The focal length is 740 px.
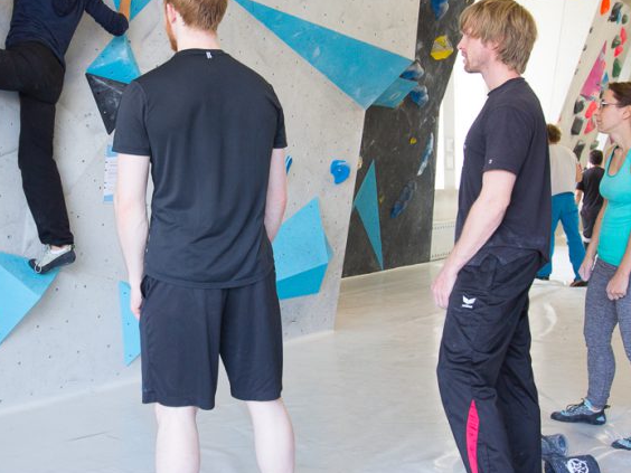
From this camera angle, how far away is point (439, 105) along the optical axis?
8041 millimetres

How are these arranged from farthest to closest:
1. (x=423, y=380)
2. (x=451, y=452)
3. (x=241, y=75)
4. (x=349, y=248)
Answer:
(x=349, y=248) > (x=423, y=380) > (x=451, y=452) > (x=241, y=75)

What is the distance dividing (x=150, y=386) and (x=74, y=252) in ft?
4.80

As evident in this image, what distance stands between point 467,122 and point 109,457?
27.1 ft

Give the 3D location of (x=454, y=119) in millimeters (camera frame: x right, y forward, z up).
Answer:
(1755, 9727, 1510)

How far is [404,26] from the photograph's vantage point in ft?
14.9

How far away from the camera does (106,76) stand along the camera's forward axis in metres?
3.07

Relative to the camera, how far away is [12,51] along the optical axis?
2.57m

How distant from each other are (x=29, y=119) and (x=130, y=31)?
679mm

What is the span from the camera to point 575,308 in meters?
5.73

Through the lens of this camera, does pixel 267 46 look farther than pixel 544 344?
No

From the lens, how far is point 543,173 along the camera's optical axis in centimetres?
199

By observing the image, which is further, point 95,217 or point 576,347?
point 576,347

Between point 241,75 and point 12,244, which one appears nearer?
point 241,75

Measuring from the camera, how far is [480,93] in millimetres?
9804

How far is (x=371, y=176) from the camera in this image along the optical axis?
699 centimetres

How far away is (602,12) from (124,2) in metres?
8.30

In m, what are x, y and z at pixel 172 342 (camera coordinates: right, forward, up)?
(-0.32, 1.66, -0.24)

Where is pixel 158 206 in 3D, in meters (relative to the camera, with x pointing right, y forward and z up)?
(-0.36, 1.67, 0.07)

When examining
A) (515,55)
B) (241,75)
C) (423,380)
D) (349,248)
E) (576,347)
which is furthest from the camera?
(349,248)

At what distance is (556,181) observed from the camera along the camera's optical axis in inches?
243

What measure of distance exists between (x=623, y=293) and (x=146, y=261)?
178 cm

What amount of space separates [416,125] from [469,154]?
5.71 metres
